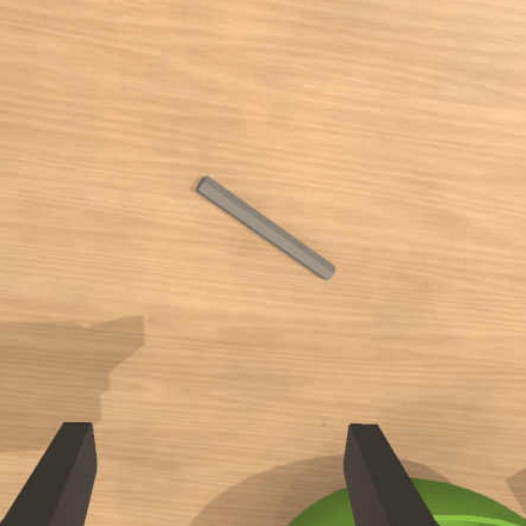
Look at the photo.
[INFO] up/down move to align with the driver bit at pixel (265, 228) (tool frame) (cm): up 1.3
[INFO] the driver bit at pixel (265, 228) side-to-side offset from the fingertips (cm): right 1.6
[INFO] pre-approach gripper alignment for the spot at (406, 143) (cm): right 6.4 and up 4.1
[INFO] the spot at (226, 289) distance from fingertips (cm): 10.3
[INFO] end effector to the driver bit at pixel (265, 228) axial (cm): 9.5
